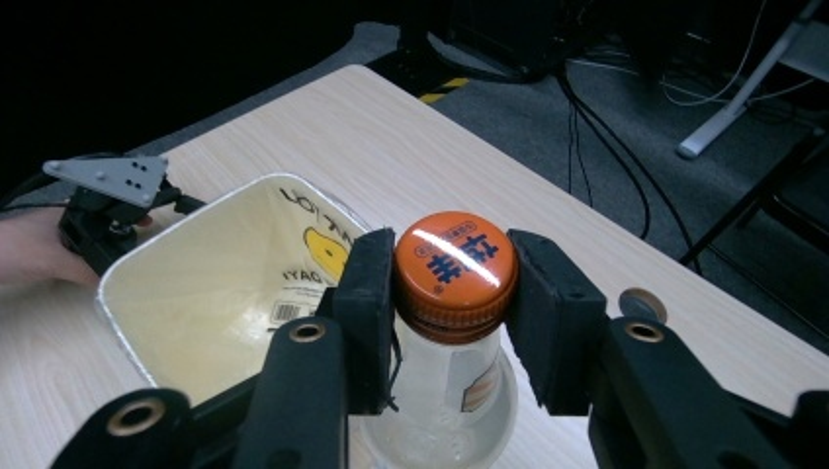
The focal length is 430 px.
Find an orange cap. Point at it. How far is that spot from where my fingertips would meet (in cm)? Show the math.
Where the fingertips would meet: pixel (447, 258), depth: about 11.2 cm
Orange cap: pixel (456, 260), depth: about 9.0 cm
Forward = object depth - fingertip depth = 9.0 - 11.2 = -2.2 cm
Right of the fingertips: about 0.0 cm
Down from the fingertips: about -0.1 cm
Straight-line distance = sqrt(forward^2 + right^2 + down^2) = sqrt((-2.2)^2 + 0.0^2 + (-0.1)^2) = 2.2 cm
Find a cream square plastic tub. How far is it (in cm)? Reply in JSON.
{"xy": [233, 272], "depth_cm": 36.5}
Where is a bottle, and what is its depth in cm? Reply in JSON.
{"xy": [452, 315], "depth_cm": 8.4}
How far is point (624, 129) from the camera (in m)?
1.573
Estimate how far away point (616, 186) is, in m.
1.396
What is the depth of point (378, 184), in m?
0.528
